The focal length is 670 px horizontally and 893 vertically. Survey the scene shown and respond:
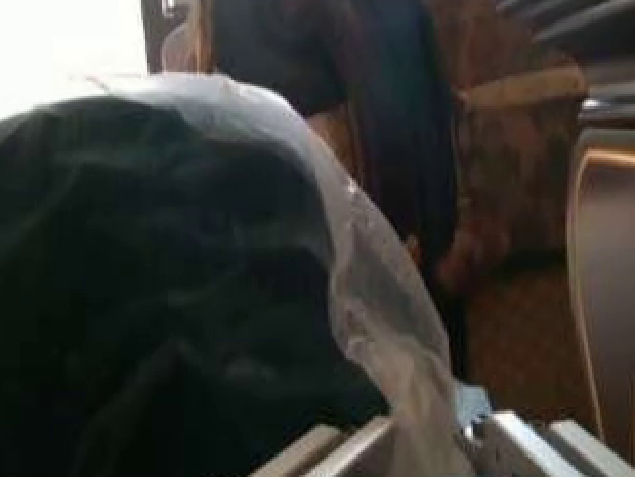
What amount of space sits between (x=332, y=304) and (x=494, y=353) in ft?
2.453

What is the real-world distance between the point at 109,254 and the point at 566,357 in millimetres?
823

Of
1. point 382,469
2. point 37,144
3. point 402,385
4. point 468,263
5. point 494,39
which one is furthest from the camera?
point 494,39

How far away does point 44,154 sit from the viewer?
9.22 inches

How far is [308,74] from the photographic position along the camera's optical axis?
874 mm

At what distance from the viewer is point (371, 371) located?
207 mm

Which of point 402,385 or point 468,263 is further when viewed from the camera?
point 468,263

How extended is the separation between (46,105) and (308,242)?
0.097 metres

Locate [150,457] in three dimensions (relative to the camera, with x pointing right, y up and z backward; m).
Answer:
(-0.051, -0.051, -0.216)

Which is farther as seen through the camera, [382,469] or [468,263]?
[468,263]

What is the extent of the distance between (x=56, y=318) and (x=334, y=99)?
0.695m

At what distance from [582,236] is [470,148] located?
1.314 feet

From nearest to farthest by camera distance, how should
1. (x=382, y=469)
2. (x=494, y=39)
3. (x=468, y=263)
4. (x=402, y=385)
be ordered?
(x=382, y=469), (x=402, y=385), (x=468, y=263), (x=494, y=39)

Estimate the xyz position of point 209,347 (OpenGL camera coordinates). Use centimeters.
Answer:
(-3.4, -2.6, -22.3)

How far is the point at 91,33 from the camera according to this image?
344.6 cm

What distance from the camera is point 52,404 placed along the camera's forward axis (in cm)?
22.1

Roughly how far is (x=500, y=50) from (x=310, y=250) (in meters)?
1.265

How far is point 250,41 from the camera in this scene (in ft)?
2.763

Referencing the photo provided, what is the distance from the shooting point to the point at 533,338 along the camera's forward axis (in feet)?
2.978

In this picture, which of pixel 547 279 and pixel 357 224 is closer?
pixel 357 224

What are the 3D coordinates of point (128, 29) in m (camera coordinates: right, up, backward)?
(-0.953, 0.798, -3.466)

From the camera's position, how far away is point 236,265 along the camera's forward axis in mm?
231

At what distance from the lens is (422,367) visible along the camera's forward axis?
213 mm
